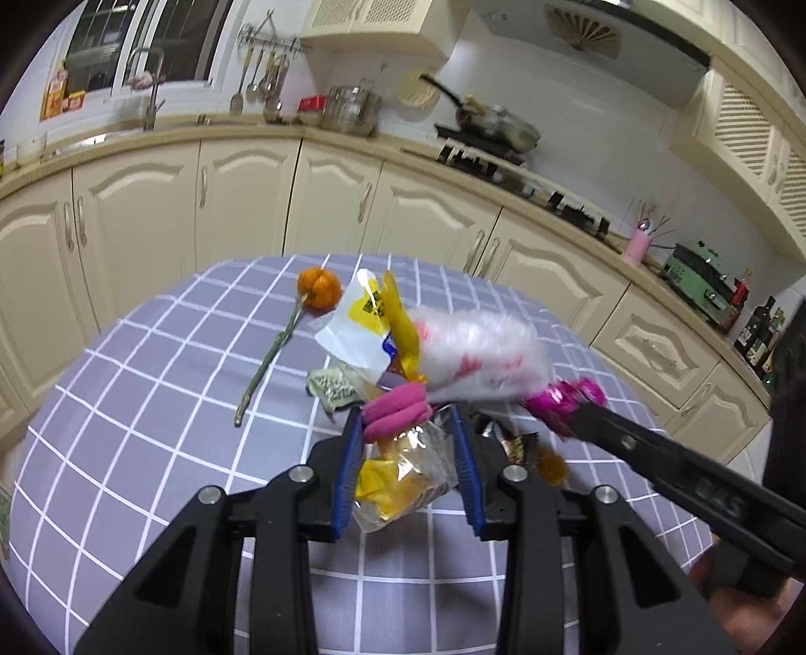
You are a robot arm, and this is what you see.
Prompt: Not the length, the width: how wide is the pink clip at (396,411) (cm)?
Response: 1.4cm.

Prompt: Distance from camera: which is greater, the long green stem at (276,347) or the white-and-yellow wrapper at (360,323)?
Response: The long green stem.

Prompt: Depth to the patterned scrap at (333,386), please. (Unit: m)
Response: 0.179m.

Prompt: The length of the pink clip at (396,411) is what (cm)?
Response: 2.5cm.

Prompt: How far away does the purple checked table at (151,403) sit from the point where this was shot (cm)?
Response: 13.1cm.

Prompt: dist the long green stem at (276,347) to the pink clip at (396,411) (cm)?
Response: 12.8cm.

